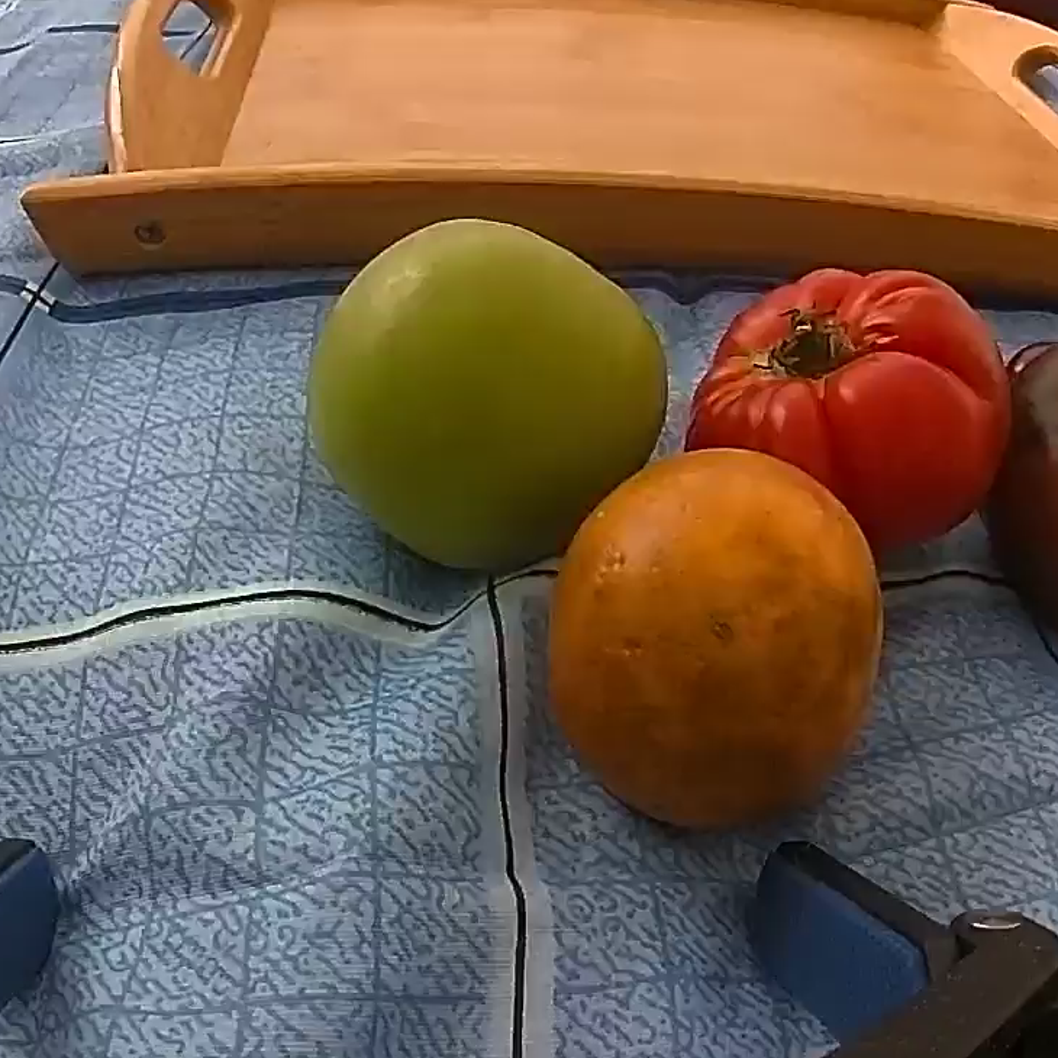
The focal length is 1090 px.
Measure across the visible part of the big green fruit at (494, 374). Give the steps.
Real size ≈ 5.5 cm
Edges: (363, 511), (596, 269)
Size in the image = sqrt((596 - 363)^2 + (511 - 269)^2) = 336 px
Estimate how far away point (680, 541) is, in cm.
13.4
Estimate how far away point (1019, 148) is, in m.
0.33
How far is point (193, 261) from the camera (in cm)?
25.3
